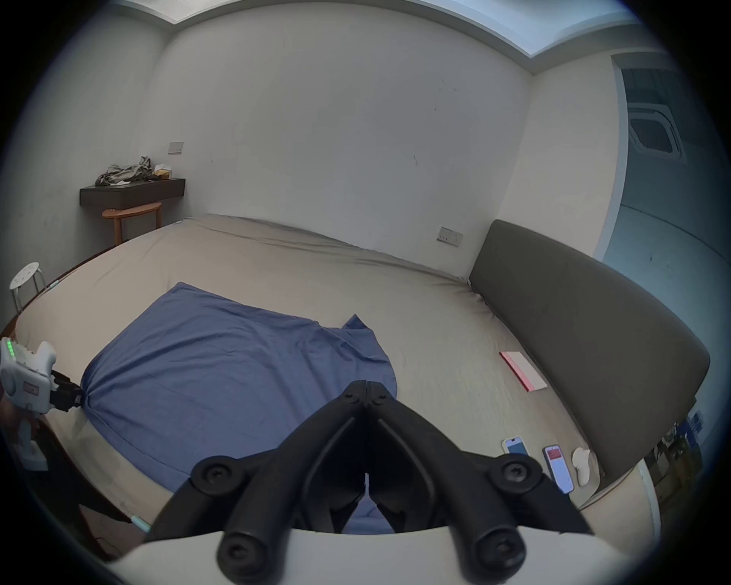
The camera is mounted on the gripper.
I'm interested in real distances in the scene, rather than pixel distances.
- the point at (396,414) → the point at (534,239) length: 121 centimetres
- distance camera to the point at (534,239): 87 centimetres
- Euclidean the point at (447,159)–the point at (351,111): 67 centimetres
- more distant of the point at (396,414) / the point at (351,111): the point at (351,111)
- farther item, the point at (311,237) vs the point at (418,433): the point at (311,237)
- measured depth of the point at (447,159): 114 centimetres
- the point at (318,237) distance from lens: 129 centimetres
